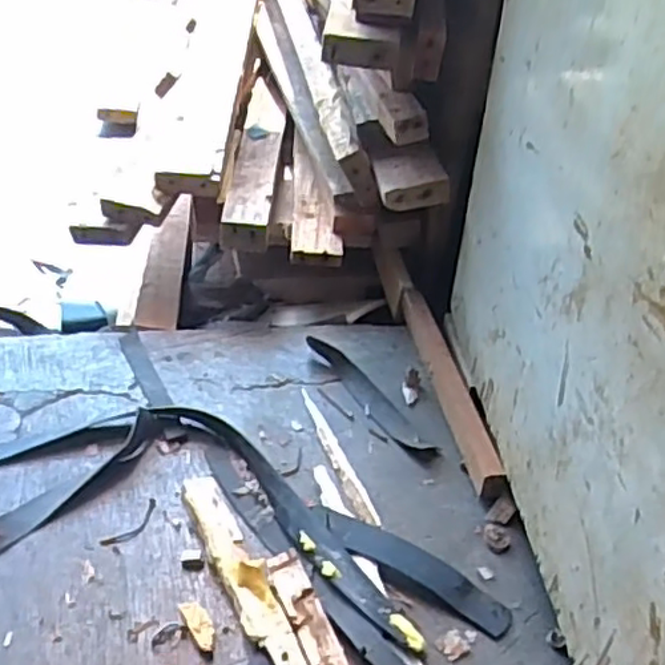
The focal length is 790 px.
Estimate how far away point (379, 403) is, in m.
0.902
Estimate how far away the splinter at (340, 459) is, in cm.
85.1
